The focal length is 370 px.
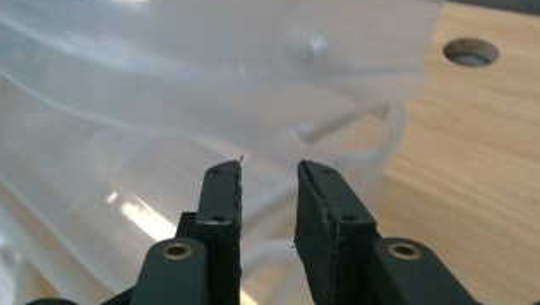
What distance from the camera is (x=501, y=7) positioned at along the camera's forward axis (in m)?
1.429

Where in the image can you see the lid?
(132, 47)

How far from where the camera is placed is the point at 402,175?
0.298 m

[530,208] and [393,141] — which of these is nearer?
[530,208]

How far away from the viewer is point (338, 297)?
0.259 ft

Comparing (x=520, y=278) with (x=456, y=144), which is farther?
(x=456, y=144)

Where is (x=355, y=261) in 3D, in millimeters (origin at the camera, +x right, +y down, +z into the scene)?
(17, 22, 77)

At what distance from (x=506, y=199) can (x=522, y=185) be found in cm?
1.8

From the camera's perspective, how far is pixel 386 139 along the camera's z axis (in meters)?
0.319

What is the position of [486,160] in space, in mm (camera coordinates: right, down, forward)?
(165, 6, 301)

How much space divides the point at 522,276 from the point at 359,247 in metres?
0.220

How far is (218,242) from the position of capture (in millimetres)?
76

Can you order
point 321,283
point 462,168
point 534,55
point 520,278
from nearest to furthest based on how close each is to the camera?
point 321,283 < point 520,278 < point 462,168 < point 534,55

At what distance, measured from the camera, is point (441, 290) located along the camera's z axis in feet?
0.204

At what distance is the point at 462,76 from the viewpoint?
366mm

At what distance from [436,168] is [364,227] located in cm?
24.9

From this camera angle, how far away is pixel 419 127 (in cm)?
32.9
